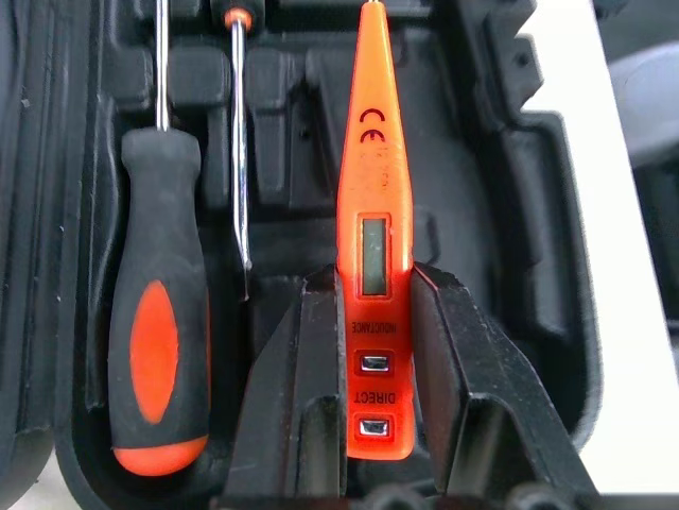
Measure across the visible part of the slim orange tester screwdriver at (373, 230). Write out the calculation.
Physical size ~ 1.6 cm
Endpoints: (336, 230), (412, 230)
Size in pixels = 412 - 336 = 76 px
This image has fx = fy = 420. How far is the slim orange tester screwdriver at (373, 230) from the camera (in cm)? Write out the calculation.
Depth = focal length * physical size / size in pixels = 420 * 1.6 / 76 = 8.8 cm
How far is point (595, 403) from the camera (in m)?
0.11
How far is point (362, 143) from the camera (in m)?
0.09
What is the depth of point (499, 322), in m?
0.13
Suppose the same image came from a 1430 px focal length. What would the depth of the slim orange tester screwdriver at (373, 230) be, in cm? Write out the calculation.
Depth = focal length * physical size / size in pixels = 1430 * 1.6 / 76 = 30.1 cm
